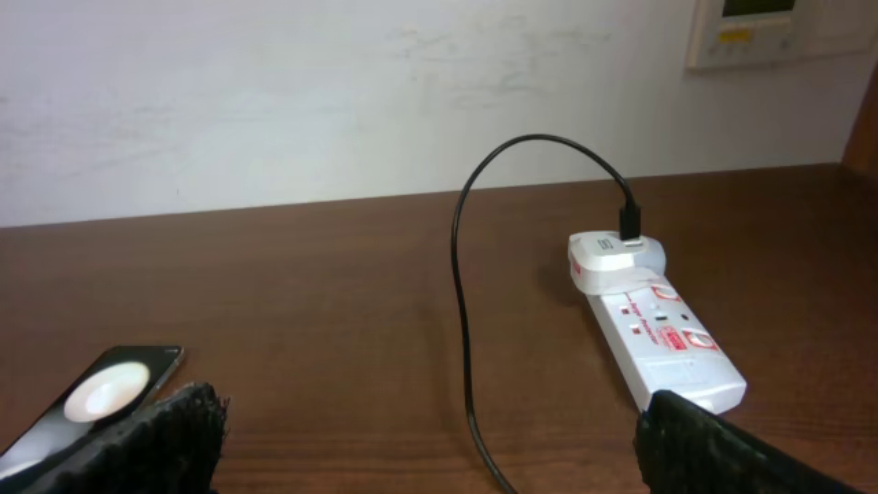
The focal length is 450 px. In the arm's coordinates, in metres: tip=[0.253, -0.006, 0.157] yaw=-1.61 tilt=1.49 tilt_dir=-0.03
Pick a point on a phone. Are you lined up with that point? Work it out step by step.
Phone: at (120, 382)
Spot straight below the gripper: below the picture
Error right in the picture ≈ -0.261 m
Error up in the picture ≈ 0.177 m
Picture right, in the arm's axes = (cos(yaw), sin(yaw)) = (cos(-1.61), sin(-1.61)) = (-0.039, -0.999)
Picture up, in the arm's axes = (-sin(yaw), cos(yaw)) = (0.999, -0.039)
Move = error right · picture right + error up · picture up = -0.261 · (-0.039, -0.999) + 0.177 · (0.999, -0.039) = (0.187, 0.254) m
Goal = tip + move = (0.253, -0.006) + (0.187, 0.254) = (0.440, 0.248) m
Distance to move = √(0.187² + 0.254²) = 0.315 m
Lined up (within 0.02 m)? 0.315 ≥ 0.02, so no
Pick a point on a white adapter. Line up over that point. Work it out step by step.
White adapter: at (668, 356)
Spot straight below the gripper: below the picture
Error right in the picture ≈ 0.142 m
Error up in the picture ≈ 0.157 m
Picture right, in the arm's axes = (cos(yaw), sin(yaw)) = (cos(-1.61), sin(-1.61)) = (-0.039, -0.999)
Picture up, in the arm's axes = (-sin(yaw), cos(yaw)) = (0.999, -0.039)
Move = error right · picture right + error up · picture up = 0.142 · (-0.039, -0.999) + 0.157 · (0.999, -0.039) = (0.151, -0.148) m
Goal = tip + move = (0.253, -0.006) + (0.151, -0.148) = (0.404, -0.154) m
Distance to move = √(0.151² + (-0.148)²) = 0.211 m
Lined up before moving (within 0.02 m)? 0.211 ≥ 0.02, so no
